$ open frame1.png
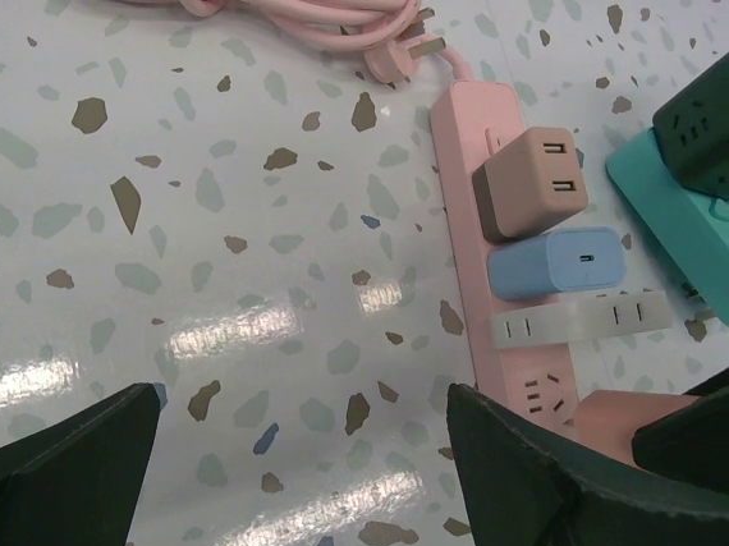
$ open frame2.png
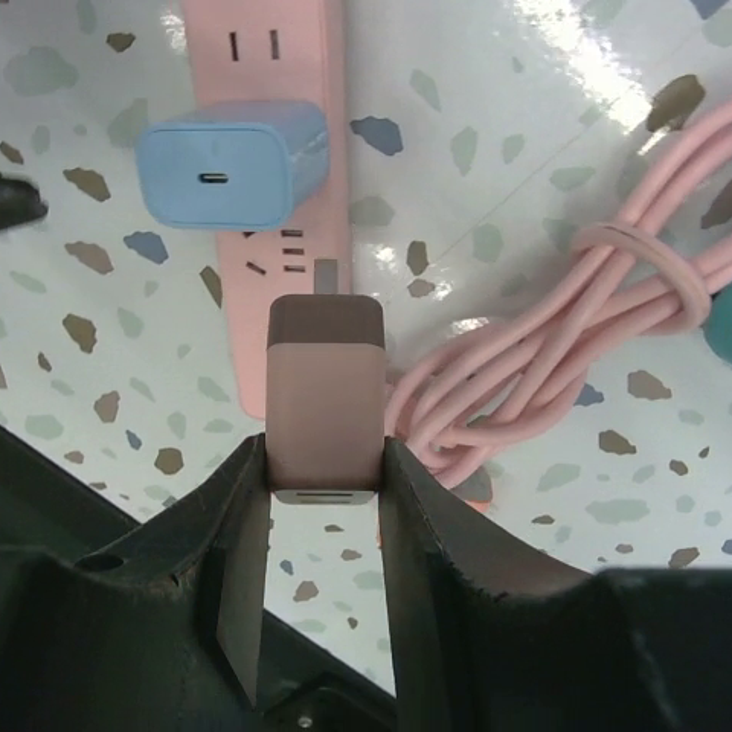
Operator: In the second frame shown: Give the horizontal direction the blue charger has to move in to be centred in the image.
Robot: right
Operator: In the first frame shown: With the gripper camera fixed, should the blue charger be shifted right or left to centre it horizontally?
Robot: left
